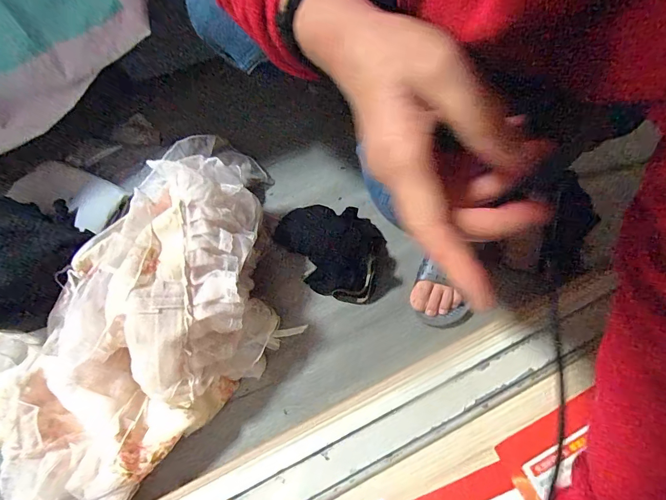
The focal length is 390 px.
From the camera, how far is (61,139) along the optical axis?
2.263ft

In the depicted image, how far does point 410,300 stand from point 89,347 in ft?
1.460

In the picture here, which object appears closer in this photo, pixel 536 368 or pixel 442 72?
pixel 442 72

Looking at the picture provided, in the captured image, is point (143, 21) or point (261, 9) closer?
point (261, 9)

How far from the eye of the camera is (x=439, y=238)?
18.5 centimetres

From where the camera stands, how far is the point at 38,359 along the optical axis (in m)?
0.478

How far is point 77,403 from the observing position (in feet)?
1.592

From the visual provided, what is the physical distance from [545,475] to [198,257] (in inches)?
19.29

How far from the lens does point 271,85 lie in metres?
0.708

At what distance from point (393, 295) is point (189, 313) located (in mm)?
330

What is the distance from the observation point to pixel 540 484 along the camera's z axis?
439mm

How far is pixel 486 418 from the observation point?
0.463m

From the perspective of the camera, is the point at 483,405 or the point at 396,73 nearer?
the point at 396,73

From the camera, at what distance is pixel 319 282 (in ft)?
2.085

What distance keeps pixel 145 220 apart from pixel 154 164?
9.0 cm

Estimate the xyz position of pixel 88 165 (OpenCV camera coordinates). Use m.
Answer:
(-0.470, -0.163, 0.744)

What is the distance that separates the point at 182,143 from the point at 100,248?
8.80 inches

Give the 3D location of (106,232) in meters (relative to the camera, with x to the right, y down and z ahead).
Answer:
(-0.288, -0.022, 0.491)

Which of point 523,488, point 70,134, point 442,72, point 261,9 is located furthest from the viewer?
point 70,134

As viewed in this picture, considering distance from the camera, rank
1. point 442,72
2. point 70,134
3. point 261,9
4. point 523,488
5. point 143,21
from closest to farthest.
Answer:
point 442,72, point 261,9, point 523,488, point 143,21, point 70,134

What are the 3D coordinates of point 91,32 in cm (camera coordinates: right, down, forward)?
(-32.9, -29.7, 52.7)

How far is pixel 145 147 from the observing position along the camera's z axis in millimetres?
744

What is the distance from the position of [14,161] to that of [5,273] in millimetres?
222
